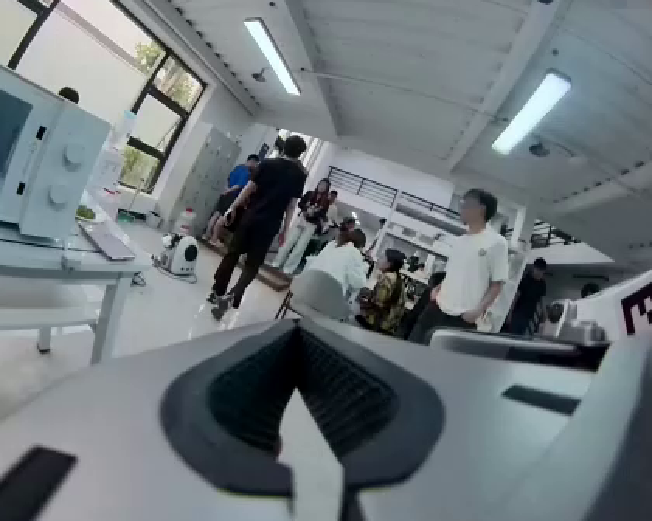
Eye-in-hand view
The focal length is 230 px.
what depth is pixel (238, 134) at
Reply in plain English.
Answer: Pixel (238, 134) appears at a camera distance of 3.50 m.
Compute the depth of pixel (382, 13) in camera coordinates. Reply in plain English.
Answer: The depth at pixel (382, 13) is 1.13 m.
Distance from camera to pixel (142, 95): does it exceed 0.9 m? (Y/N)
Answer: Y
Report the depth value at pixel (115, 185). Reply in plain English.
Answer: The range from the camera to pixel (115, 185) is 1.73 m.
